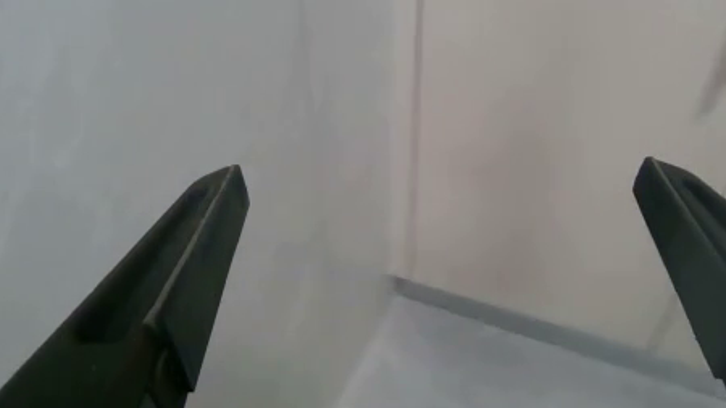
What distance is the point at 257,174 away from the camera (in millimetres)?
473

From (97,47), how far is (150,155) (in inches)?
3.09

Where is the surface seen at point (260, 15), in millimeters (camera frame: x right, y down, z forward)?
(-80, -151, 424)

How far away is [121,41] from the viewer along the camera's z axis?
31.3 cm

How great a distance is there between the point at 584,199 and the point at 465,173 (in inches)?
6.43

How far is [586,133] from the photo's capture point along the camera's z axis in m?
0.62

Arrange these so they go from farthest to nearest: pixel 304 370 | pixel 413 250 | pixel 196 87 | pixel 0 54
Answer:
pixel 413 250 → pixel 304 370 → pixel 196 87 → pixel 0 54

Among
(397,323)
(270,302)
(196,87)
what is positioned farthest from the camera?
(397,323)

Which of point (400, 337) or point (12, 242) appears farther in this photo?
point (400, 337)

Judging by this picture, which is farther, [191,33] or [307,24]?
[307,24]

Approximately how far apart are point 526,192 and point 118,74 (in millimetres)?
533

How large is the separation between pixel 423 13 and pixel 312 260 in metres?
0.32

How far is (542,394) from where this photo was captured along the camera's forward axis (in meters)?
0.84

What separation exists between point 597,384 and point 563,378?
0.185ft

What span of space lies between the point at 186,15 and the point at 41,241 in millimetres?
166

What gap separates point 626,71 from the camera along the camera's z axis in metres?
0.56

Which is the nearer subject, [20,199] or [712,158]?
[20,199]

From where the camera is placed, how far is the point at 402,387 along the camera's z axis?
0.87m

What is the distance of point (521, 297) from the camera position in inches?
31.80

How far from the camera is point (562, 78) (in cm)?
59.1

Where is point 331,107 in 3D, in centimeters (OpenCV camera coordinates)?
(-3.2, -10.4, 56.9)

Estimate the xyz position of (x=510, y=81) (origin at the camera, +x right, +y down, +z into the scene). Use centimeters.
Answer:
(18.1, -14.9, 62.1)

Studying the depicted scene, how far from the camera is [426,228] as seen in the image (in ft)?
2.65
